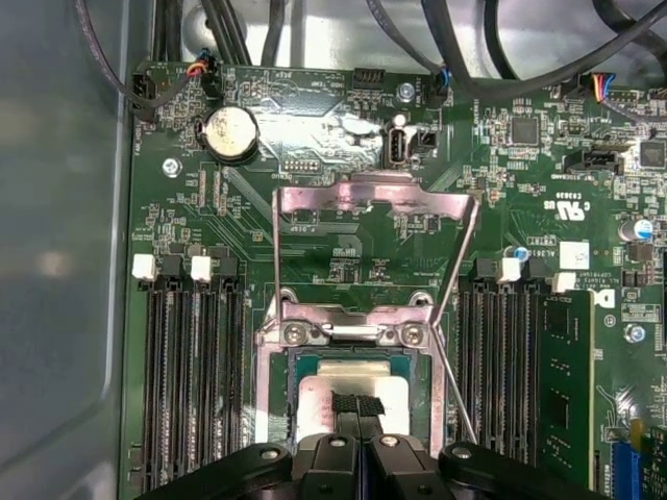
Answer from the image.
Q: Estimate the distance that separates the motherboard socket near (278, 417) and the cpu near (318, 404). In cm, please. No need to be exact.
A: About 2 centimetres.
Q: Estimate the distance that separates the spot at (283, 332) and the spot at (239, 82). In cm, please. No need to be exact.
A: About 10 centimetres.
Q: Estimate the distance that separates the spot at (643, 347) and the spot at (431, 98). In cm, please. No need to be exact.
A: About 14 centimetres.
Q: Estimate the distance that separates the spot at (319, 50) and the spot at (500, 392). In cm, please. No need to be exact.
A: About 17 centimetres.
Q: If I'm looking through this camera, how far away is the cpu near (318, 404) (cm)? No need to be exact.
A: About 16 centimetres.
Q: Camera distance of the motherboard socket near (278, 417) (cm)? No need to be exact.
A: About 16 centimetres.
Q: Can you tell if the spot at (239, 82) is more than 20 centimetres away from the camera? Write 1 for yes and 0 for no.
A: 0
